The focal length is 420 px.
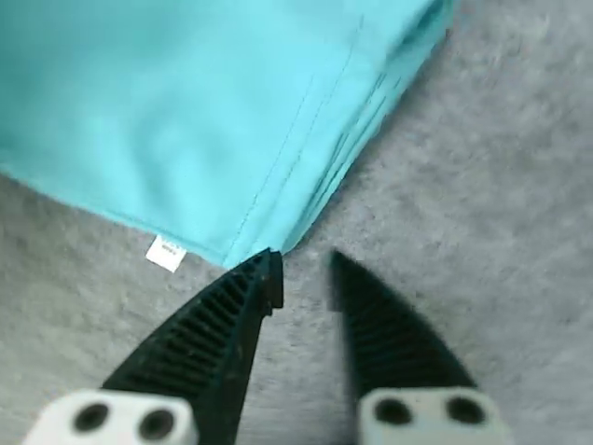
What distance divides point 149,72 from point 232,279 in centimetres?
9.5

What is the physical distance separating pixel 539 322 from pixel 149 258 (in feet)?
0.63

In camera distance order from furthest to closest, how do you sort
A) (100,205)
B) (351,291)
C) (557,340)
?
(557,340) > (100,205) > (351,291)

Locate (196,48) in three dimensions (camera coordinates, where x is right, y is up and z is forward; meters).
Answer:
(-0.038, 0.065, 0.159)

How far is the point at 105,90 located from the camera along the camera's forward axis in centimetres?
16.7

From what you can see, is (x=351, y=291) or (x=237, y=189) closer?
(x=351, y=291)

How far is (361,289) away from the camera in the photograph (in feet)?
0.37

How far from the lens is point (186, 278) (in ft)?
0.68

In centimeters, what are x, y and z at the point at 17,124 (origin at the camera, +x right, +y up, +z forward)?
(-11.7, 4.1, 17.5)

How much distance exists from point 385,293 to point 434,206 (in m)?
0.09

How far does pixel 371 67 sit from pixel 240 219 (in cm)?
8.4

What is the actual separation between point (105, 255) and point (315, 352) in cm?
11.7

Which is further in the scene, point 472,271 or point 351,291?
point 472,271

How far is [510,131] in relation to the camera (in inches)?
6.66

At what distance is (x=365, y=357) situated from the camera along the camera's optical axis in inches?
3.52

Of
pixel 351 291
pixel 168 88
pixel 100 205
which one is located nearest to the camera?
pixel 351 291

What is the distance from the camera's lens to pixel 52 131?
0.577 ft

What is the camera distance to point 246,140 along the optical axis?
17.4 centimetres

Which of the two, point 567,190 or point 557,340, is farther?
point 557,340

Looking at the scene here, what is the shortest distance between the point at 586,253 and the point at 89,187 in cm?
22.4

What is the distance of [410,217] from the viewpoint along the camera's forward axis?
188mm

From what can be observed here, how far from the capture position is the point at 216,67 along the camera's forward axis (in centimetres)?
16.2

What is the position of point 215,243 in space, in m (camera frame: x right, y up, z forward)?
(-0.037, -0.009, 0.195)
